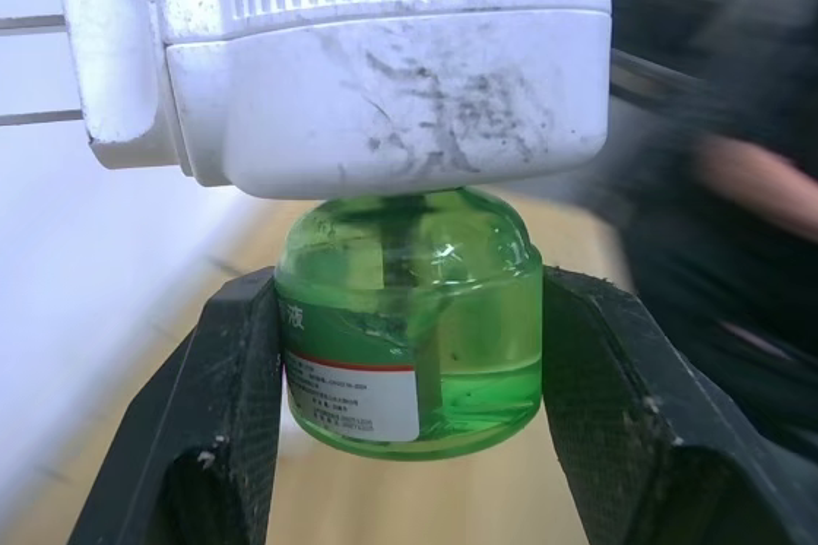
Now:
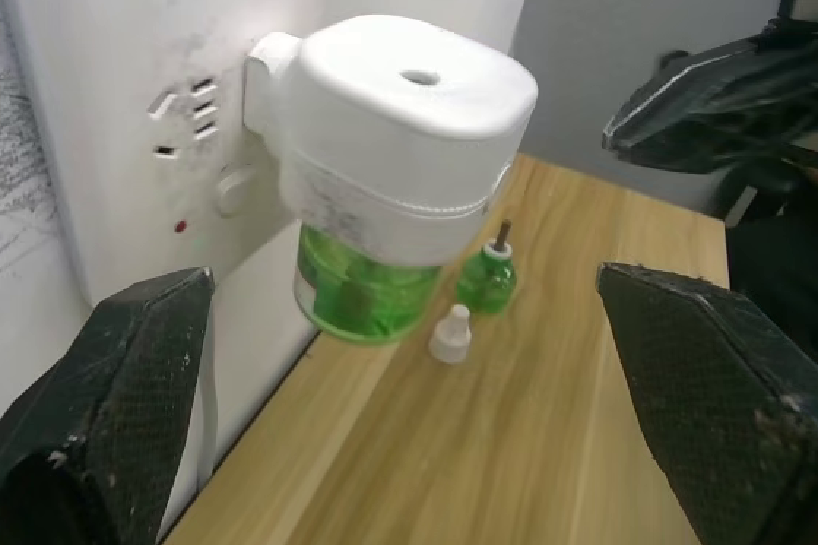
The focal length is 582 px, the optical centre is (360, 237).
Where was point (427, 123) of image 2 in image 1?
out of view
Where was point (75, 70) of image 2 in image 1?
out of view
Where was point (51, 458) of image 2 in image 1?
on the gripper
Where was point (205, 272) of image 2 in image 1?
moved
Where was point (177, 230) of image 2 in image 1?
out of view
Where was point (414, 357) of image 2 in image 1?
hidden
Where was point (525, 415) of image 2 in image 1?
[398, 500]
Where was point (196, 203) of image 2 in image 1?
out of view
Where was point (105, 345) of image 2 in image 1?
on the gripper
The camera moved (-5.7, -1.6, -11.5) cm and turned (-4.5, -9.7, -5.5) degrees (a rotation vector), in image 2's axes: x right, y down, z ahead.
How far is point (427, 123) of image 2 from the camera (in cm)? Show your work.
Match in image 1: out of view, so can't triangulate
Depth by eye ≈ 12.0 cm
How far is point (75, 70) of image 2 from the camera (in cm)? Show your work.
Match in image 1: out of view, so can't triangulate
Depth by eye ≈ 11.5 cm
